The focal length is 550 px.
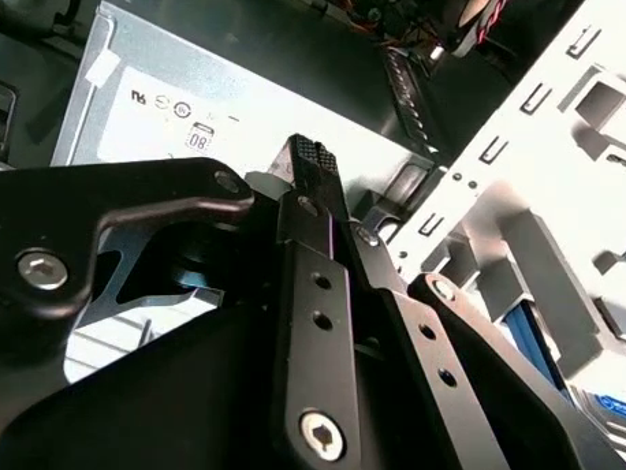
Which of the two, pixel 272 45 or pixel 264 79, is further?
pixel 272 45

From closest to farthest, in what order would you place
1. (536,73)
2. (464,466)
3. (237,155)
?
(464,466)
(536,73)
(237,155)

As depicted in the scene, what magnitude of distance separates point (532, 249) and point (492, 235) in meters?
0.038

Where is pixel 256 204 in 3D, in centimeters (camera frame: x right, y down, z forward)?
(-1.3, -0.7, 12.4)

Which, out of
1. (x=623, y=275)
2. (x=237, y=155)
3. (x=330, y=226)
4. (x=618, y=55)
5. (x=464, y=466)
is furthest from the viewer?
(x=623, y=275)

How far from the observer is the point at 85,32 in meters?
0.325

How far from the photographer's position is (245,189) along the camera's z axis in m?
0.119

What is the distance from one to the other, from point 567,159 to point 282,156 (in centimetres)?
29.5

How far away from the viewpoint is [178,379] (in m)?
0.072

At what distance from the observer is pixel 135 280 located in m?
0.102

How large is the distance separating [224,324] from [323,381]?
21mm

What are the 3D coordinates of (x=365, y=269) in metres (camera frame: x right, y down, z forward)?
(0.011, 0.007, 0.113)

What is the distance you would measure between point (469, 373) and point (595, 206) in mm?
351

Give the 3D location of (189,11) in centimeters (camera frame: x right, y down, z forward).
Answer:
(-4.9, -8.9, 20.9)

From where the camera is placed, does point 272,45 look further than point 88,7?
No

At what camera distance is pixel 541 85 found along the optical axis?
181 millimetres

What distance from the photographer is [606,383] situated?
1.029 ft

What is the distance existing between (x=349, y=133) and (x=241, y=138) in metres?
0.042

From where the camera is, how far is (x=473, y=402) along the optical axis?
0.084 meters

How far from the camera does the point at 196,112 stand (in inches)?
7.94

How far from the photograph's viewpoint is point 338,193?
0.467ft

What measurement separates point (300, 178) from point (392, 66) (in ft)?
0.589
